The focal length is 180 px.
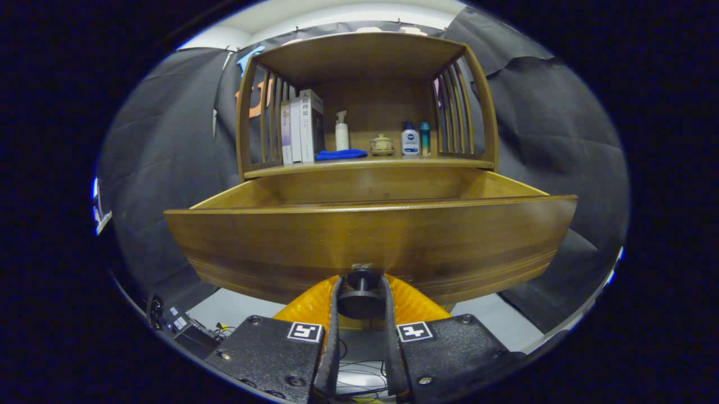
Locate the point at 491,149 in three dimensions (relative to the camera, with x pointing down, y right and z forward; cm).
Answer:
(-13.2, 26.3, 29.0)

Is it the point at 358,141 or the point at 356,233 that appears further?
the point at 358,141

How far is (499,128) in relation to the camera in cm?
67.4

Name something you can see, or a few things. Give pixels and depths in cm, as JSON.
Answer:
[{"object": "countertop", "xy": [371, 163], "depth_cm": 31.8}]

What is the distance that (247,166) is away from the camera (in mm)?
345

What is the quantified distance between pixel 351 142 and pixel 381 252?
1.968 ft

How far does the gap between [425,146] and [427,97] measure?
0.799 ft

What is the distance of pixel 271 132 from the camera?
0.444 meters

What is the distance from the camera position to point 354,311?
0.334ft

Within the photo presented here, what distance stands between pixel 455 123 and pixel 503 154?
0.526 metres

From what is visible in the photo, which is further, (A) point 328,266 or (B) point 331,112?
(B) point 331,112

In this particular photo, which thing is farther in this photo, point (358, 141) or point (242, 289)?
point (358, 141)

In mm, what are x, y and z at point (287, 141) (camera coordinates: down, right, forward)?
(-229, -242, 498)

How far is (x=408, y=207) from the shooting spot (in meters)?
0.127

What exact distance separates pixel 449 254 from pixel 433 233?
3.1 centimetres

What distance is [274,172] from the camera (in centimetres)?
33.0

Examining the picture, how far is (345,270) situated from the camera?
143mm

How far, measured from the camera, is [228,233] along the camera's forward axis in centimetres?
13.7
